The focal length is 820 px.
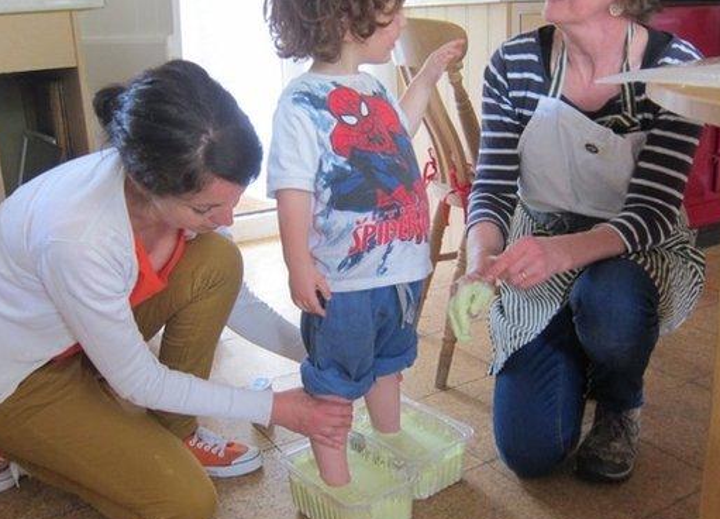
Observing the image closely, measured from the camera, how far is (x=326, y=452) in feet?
4.10

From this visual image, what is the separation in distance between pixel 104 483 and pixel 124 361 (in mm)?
255

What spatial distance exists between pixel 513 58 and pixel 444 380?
719mm

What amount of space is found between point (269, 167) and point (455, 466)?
0.62 metres

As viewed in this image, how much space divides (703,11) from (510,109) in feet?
4.58

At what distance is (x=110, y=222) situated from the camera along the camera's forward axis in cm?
112

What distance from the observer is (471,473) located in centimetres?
146

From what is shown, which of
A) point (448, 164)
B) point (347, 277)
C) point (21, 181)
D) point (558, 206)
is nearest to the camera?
point (347, 277)

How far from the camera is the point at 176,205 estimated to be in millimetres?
1073

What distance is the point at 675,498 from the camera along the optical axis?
53.2 inches

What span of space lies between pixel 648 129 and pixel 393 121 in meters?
0.42

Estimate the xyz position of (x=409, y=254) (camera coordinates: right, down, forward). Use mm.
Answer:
(73, -7, 1213)

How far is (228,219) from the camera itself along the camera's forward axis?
1119mm

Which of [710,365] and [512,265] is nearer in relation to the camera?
[512,265]

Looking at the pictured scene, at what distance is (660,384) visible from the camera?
176 centimetres

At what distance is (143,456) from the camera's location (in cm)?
127

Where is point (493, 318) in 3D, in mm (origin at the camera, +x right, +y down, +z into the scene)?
(222, 97, 1369)

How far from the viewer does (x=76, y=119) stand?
1.96 meters

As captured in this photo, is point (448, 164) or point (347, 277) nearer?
point (347, 277)

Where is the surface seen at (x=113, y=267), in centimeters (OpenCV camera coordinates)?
(-33, 1, 112)

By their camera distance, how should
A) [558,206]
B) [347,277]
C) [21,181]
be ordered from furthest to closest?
[21,181] → [558,206] → [347,277]

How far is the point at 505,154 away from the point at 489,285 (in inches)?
12.0

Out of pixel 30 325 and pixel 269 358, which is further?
pixel 269 358
